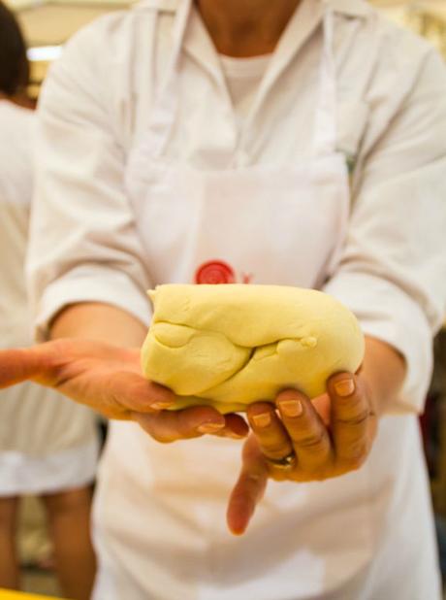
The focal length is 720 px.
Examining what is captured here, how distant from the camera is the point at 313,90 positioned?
41.5 inches

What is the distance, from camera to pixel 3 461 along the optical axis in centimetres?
184

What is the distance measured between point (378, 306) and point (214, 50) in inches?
18.1

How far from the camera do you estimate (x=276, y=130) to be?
1.05m

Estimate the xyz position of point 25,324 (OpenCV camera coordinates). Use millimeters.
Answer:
(-489, 61, 1795)

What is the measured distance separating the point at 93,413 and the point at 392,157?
1288mm

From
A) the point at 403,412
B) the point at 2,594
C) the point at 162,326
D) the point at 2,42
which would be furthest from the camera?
the point at 2,42

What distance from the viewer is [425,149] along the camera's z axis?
3.22 feet

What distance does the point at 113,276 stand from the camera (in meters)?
0.99

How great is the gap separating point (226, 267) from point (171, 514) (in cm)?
37

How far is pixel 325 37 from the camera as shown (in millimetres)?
1040

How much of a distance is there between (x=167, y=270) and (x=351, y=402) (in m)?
0.49

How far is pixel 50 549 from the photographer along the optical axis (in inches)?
98.7

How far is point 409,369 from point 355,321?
310 mm

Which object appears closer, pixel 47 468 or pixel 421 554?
pixel 421 554

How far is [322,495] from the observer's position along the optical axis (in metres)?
1.03

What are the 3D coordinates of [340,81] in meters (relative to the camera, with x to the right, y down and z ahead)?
(0.17, -0.31, 1.04)

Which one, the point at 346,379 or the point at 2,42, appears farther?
the point at 2,42

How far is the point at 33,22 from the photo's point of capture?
3.09 metres

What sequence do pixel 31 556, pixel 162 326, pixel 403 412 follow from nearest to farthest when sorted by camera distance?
pixel 162 326, pixel 403 412, pixel 31 556

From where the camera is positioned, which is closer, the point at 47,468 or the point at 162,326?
the point at 162,326

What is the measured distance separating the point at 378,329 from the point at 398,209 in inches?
6.8

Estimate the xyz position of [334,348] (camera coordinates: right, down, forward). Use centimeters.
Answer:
(9, 4, 60)
